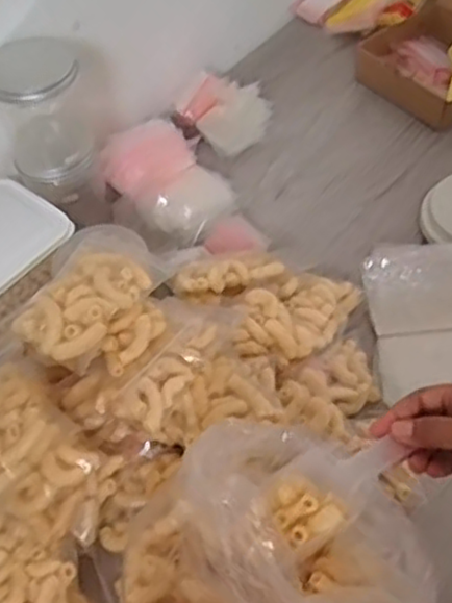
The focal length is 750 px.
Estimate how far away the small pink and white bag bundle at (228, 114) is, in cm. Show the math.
Edge pixels: (193, 81), (262, 138)
Physical size ≈ 11.6 cm
Apparent size = √((262 - 193)² + (138 - 81)²) = 89 px
Distance = focal length × physical size / apparent size = 750 × 11.6 / 89 = 97.8 cm
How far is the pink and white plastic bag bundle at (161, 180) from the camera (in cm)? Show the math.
Edge pixels: (120, 133), (209, 229)
Physical size ≈ 15.8 cm
Apparent size = √((209 - 120)² + (229 - 133)²) = 131 px
Distance = focal length × physical size / apparent size = 750 × 15.8 / 131 = 90.5 cm
